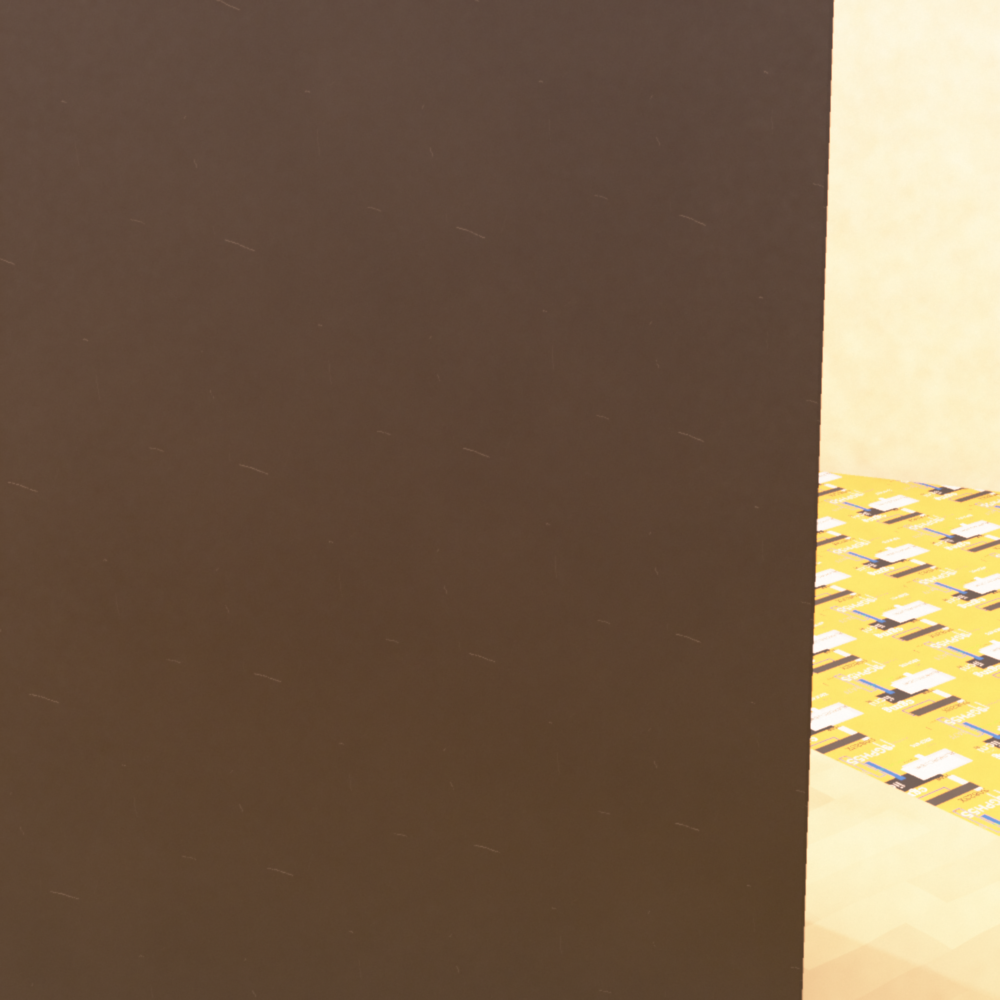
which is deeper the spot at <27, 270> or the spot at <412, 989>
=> the spot at <412, 989>
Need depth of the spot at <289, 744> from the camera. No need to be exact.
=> about 70 cm
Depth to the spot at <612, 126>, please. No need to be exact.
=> about 65 cm
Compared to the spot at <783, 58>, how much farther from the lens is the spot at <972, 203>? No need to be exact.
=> about 283 cm
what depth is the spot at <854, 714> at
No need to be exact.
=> about 269 cm
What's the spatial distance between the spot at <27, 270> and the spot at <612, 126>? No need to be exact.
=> about 20 cm
